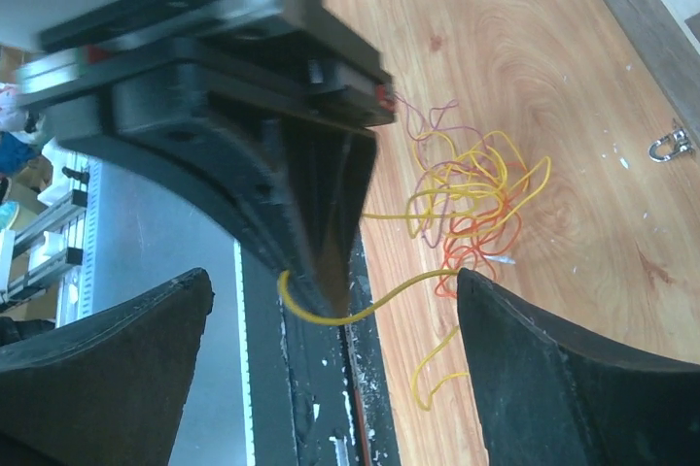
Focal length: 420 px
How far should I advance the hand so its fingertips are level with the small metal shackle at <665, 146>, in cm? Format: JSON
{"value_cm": 13.1}
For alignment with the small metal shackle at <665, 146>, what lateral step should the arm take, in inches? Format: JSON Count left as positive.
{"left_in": -8.3}
